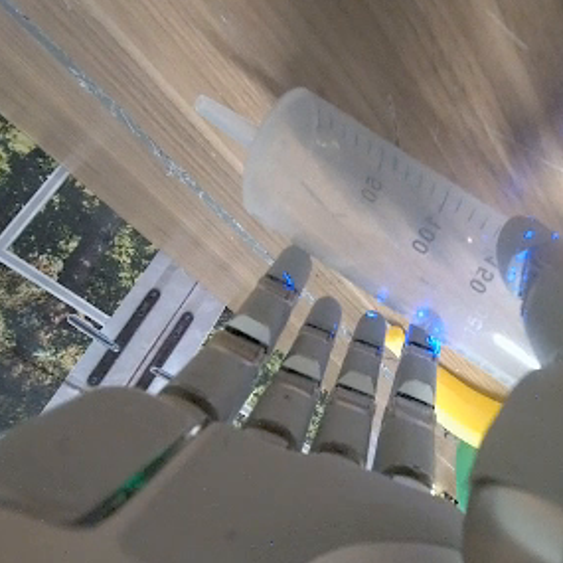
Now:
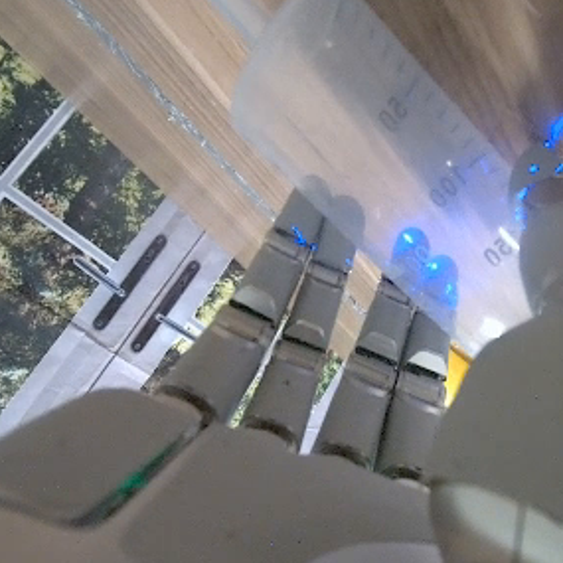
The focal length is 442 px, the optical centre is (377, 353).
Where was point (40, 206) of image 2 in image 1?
[34, 268]
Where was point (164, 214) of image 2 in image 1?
[157, 268]
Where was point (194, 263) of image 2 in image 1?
[188, 314]
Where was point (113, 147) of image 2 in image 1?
[106, 207]
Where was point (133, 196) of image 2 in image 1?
[126, 253]
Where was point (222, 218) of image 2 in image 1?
[215, 266]
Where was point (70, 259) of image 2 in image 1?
[64, 318]
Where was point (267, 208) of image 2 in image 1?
[263, 251]
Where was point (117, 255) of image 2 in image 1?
[111, 311]
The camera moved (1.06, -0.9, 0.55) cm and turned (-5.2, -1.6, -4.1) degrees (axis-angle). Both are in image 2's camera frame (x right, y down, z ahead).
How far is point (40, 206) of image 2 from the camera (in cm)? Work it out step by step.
Same point in image 1: (34, 268)
Lens distortion: small, but non-square pixels can throw off triangulation
Depth by eye ≈ 46.0 cm
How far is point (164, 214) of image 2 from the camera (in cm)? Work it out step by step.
Same point in image 1: (157, 268)
Lens distortion: small, but non-square pixels can throw off triangulation
Depth by eye ≈ 52.5 cm
